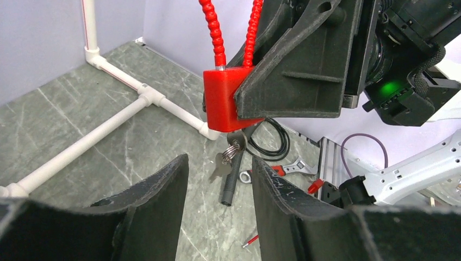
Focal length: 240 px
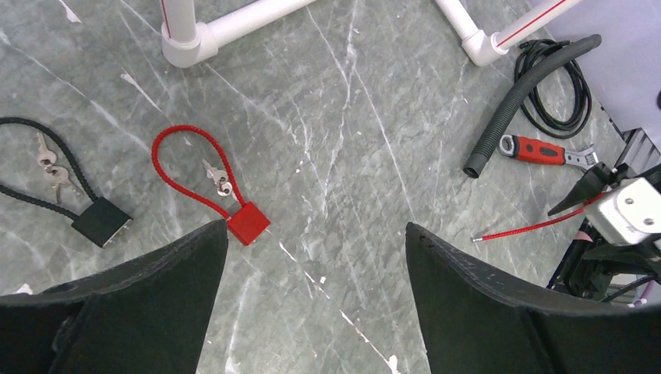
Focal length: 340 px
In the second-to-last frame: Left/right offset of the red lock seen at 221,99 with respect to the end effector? right 0.002 m
